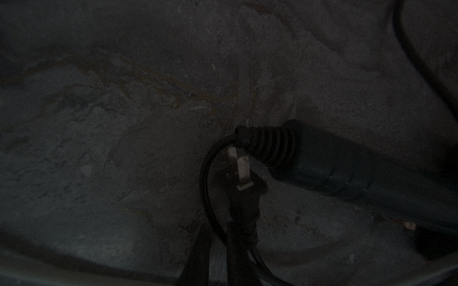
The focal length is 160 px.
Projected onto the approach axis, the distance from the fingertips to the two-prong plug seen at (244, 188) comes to 0.7 centimetres.
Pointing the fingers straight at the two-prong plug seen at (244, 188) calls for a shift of 1.3 centimetres right and 2.6 centimetres up.
